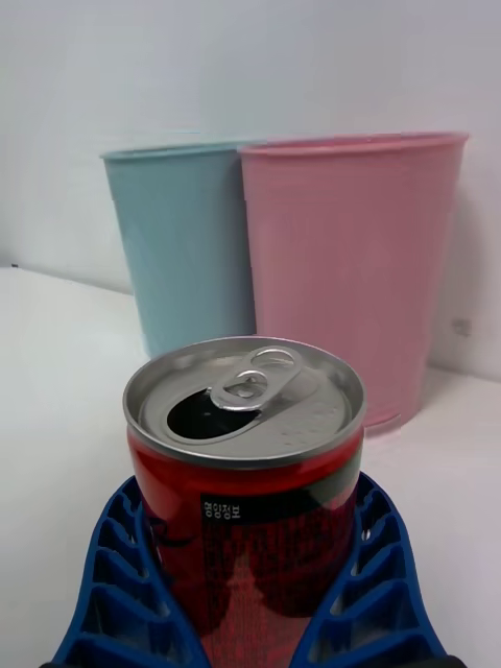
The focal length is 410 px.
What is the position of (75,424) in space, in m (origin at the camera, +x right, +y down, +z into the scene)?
(-0.160, 0.082, 0.384)

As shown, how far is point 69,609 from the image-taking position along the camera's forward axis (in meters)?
0.23

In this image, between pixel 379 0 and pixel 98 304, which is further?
pixel 98 304

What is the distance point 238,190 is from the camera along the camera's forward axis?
0.35 meters

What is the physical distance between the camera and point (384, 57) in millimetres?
341

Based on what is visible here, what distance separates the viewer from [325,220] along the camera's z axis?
26.0 centimetres

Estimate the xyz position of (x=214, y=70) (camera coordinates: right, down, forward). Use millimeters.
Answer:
(-34, -284, 432)

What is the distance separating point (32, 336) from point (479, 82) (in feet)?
1.88

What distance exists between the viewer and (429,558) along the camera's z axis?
24.2 centimetres

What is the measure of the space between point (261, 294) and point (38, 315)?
44.9 centimetres

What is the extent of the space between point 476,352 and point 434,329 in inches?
1.73

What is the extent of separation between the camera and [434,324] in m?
0.41

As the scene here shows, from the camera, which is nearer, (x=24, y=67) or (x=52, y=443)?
(x=52, y=443)

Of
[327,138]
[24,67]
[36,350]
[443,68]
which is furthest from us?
[24,67]

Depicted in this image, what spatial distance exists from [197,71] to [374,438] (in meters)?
0.42

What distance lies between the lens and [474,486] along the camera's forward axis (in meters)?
0.29

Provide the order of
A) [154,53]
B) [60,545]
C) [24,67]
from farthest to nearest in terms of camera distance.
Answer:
[24,67] → [154,53] → [60,545]

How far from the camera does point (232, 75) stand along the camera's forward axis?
0.42 m

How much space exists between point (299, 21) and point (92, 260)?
48.1 centimetres

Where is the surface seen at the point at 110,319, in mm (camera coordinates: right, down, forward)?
(-198, -25, 597)

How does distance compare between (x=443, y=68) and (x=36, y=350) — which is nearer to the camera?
(x=443, y=68)

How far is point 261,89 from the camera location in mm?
412

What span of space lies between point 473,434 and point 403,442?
5.9 centimetres
